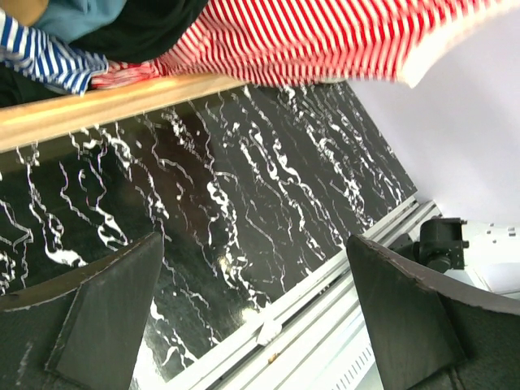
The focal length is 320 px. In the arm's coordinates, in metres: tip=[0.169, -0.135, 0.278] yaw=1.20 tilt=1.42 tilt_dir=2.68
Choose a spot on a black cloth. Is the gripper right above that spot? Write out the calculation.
Black cloth: pixel (149, 26)
Going straight down, the gripper lands at: (130, 318)
Offset right in the image ≈ -0.071 m, ignoring height (the point only appears right of the landing spot because of the viewpoint)
Offset up in the image ≈ 0.255 m
Image right, in the arm's axes = (cos(yaw), sin(yaw)) = (cos(1.20), sin(1.20)) = (0.362, 0.932)
Image up, in the arm's axes = (-sin(yaw), cos(yaw)) = (-0.932, 0.362)
Move = offset right · image right + offset up · image up = -0.071 · (0.362, 0.932) + 0.255 · (-0.932, 0.362) = (-0.263, 0.026) m
New position = tip + move = (0.169, -0.135) + (-0.263, 0.026) = (-0.094, -0.109) m
Length of the move = √((-0.263)² + 0.026²) = 0.264 m
Lined up (within 0.02 m)? 0.264 ≥ 0.02, so no
